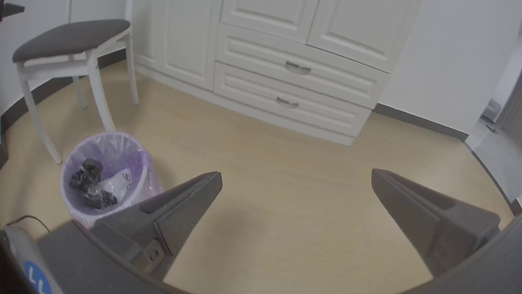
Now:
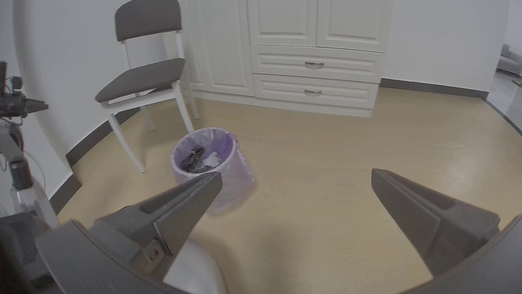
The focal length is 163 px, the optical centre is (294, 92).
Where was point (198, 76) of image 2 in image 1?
[151, 50]
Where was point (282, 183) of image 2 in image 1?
[222, 229]
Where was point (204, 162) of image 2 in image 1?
[102, 186]
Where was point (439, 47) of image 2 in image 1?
[435, 81]
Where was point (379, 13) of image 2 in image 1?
[396, 23]
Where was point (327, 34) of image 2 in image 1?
[325, 32]
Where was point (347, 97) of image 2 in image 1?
[329, 118]
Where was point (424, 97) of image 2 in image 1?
[407, 130]
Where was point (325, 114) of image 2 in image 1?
[297, 133]
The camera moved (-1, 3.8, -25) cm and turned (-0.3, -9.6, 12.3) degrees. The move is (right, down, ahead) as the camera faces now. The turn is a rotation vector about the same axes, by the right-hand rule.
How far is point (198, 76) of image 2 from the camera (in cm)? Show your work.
Same point in image 1: (151, 50)
Lens distortion: too large to triangulate
Depth ≈ 115.7 cm
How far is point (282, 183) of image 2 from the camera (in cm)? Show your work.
Same point in image 1: (222, 229)
Lens distortion: too large to triangulate
Depth ≈ 63.7 cm
